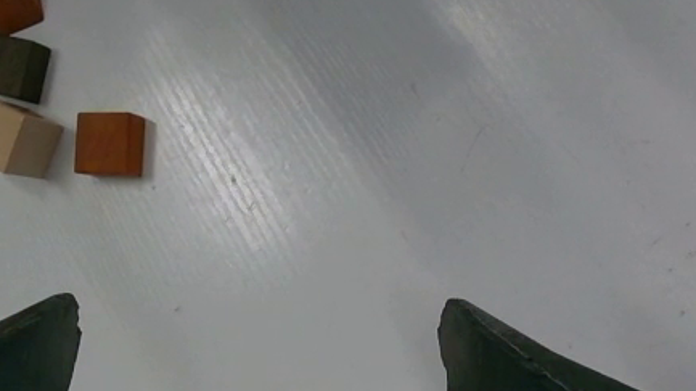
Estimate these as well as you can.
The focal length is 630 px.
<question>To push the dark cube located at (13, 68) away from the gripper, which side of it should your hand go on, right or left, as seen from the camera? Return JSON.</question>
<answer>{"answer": "right"}</answer>
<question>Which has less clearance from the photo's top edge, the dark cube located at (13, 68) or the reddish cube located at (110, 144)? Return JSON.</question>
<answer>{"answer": "the dark cube"}</answer>
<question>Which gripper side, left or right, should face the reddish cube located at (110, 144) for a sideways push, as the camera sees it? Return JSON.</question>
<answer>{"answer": "left"}</answer>
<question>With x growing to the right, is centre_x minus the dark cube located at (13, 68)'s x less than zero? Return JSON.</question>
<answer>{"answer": "no"}</answer>
